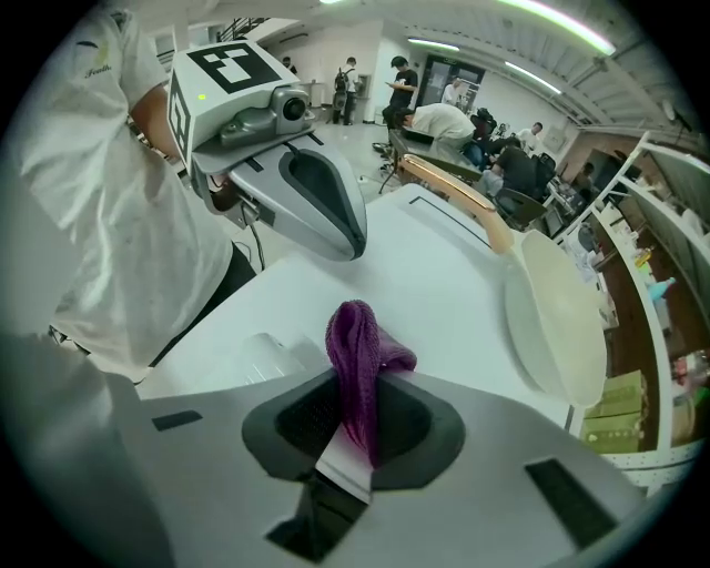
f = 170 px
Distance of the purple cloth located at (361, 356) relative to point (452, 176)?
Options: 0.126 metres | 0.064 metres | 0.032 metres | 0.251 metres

0.251 metres

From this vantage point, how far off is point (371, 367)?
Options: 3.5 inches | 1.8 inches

3.5 inches

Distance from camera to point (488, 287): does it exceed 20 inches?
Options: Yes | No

No

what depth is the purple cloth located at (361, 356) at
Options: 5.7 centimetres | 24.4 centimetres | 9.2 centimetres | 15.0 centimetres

9.2 centimetres

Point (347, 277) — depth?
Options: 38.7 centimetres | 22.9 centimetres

22.9 centimetres

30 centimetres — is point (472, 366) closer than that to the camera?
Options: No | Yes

Yes

